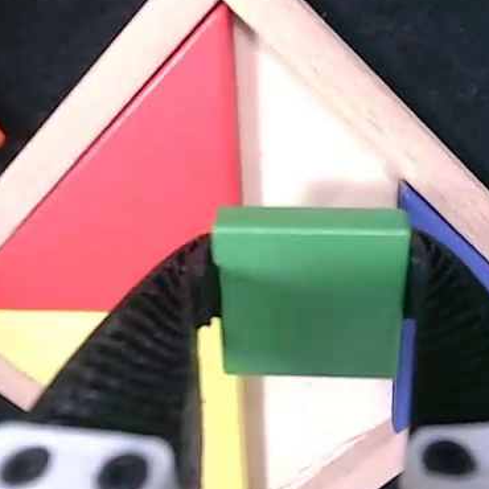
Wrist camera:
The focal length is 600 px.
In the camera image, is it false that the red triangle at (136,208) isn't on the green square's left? yes
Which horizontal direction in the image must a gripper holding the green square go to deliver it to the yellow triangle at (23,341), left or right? left
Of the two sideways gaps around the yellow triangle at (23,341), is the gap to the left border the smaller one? yes
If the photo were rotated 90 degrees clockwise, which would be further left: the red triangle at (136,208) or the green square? the green square
